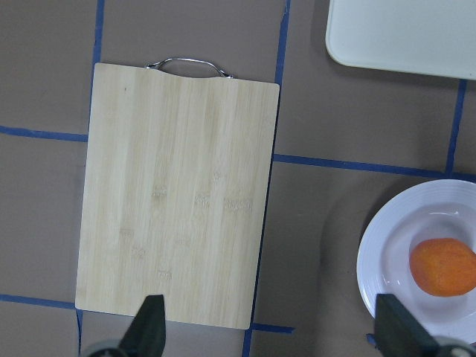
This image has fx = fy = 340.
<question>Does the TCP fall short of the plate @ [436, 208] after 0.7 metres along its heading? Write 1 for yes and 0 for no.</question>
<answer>0</answer>
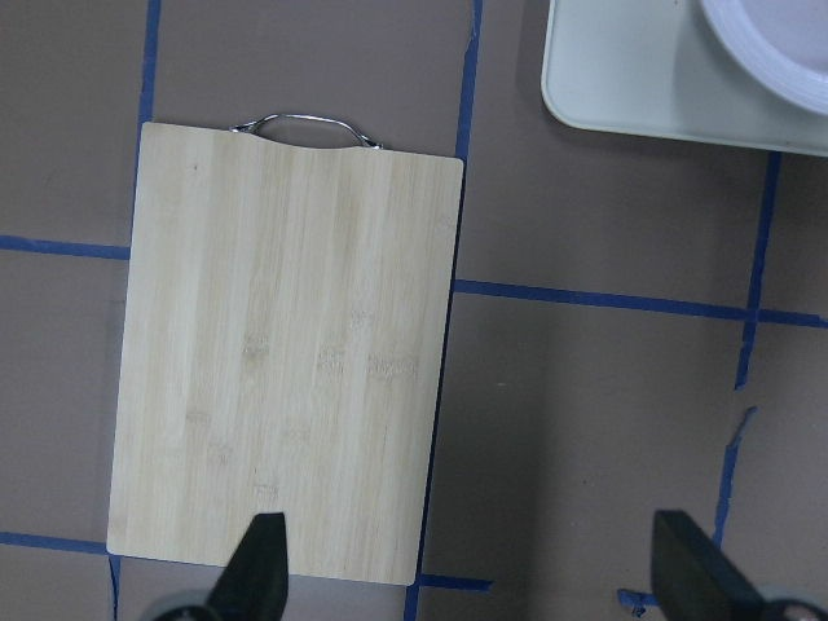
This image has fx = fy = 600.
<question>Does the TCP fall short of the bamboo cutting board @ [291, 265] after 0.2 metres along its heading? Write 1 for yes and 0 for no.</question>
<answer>1</answer>
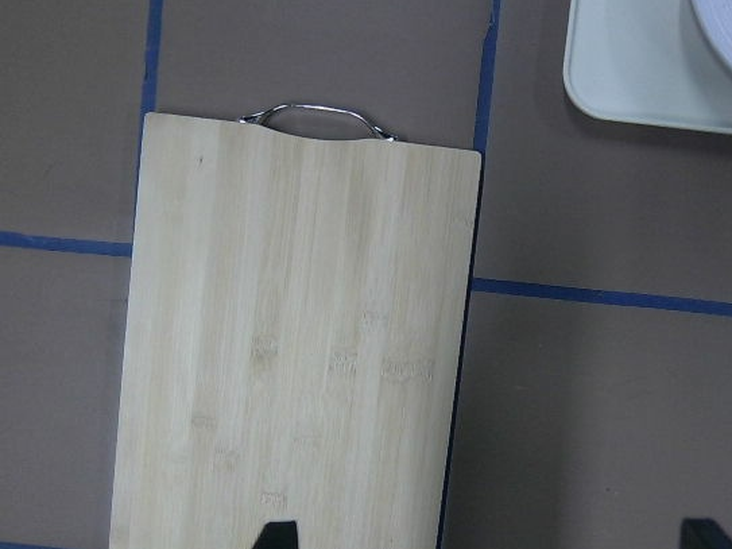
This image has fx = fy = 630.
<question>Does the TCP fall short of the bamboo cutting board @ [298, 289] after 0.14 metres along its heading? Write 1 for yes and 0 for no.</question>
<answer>1</answer>
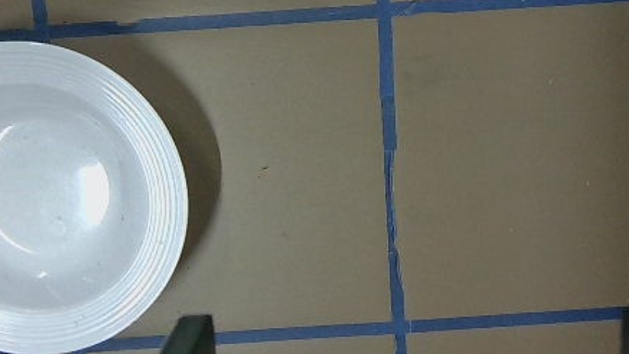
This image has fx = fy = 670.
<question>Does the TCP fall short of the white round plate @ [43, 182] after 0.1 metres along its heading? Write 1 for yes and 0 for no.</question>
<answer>1</answer>
